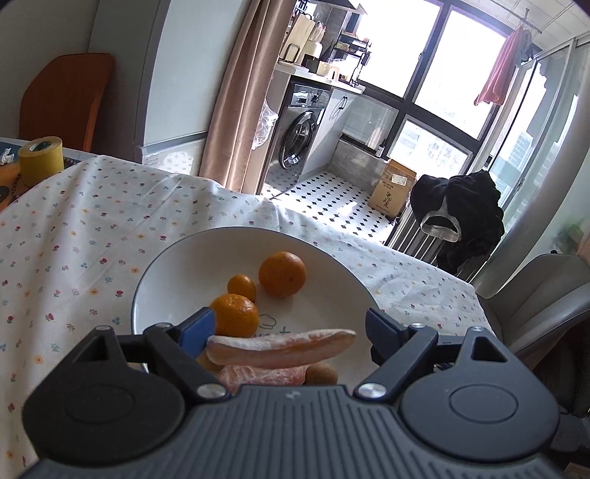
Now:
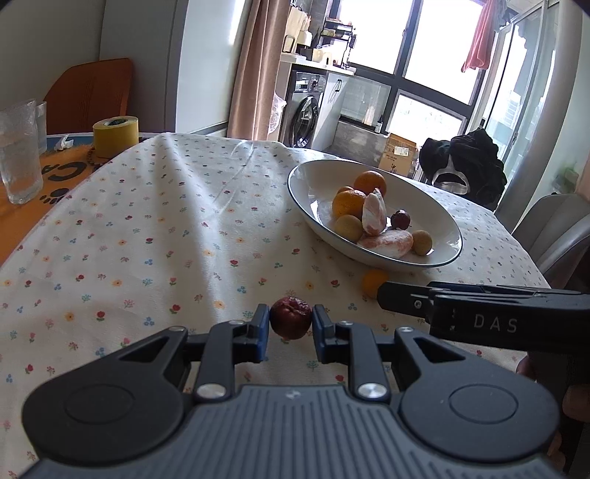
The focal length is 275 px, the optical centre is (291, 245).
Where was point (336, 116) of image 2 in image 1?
[337, 134]
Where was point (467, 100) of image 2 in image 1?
[476, 135]
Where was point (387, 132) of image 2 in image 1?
[388, 157]
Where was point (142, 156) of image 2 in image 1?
[50, 193]
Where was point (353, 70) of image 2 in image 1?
[362, 89]
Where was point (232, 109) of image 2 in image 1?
[214, 119]
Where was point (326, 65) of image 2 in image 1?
[332, 80]
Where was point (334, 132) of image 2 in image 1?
[333, 151]
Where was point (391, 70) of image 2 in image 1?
[401, 93]
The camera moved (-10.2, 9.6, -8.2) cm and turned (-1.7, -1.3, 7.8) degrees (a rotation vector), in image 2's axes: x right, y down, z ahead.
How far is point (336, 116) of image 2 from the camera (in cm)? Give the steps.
Match in image 1: (337, 134)
Lens distortion: too large to triangulate
Estimated depth: about 248.0 cm
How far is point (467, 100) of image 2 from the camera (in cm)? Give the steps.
Match in image 1: (476, 135)
Lens distortion: too large to triangulate
Estimated depth: about 197.7 cm
